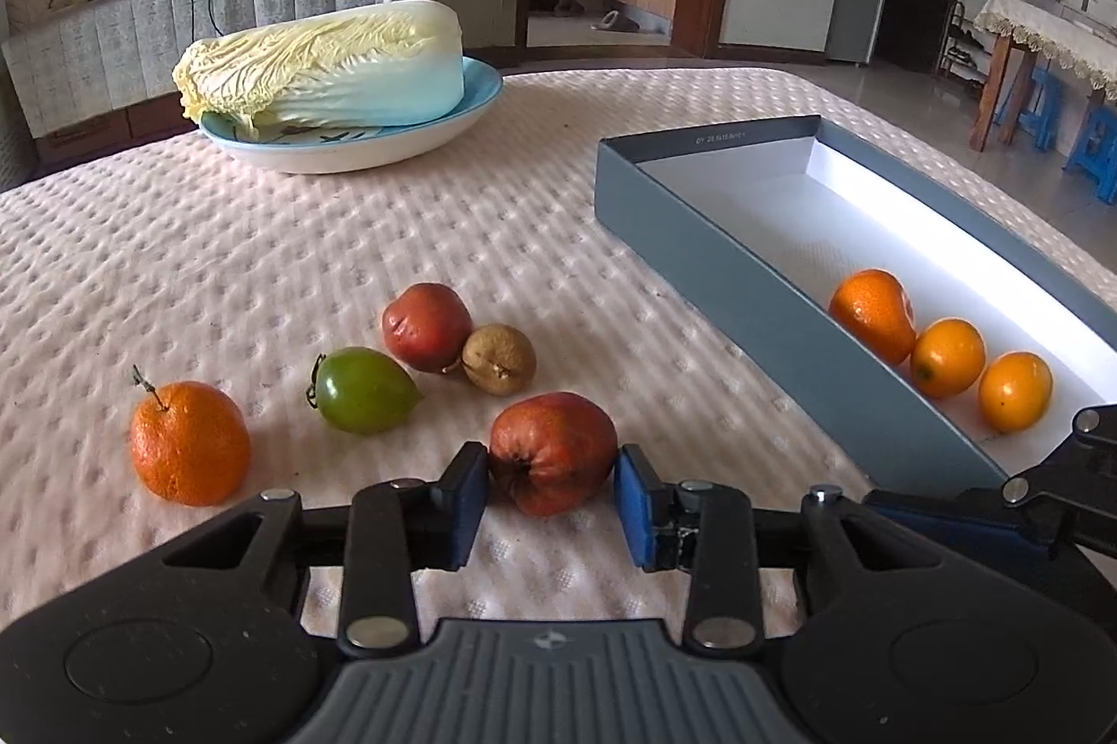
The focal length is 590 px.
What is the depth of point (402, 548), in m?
0.08
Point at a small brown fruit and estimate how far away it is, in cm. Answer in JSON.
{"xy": [498, 360], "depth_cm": 18.5}
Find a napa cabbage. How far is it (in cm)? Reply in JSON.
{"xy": [327, 66], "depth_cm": 30.7}
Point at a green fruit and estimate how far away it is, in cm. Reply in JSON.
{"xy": [362, 389], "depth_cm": 16.8}
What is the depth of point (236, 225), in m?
0.27
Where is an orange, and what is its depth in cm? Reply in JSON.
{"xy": [190, 432], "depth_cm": 13.9}
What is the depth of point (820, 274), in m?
0.26
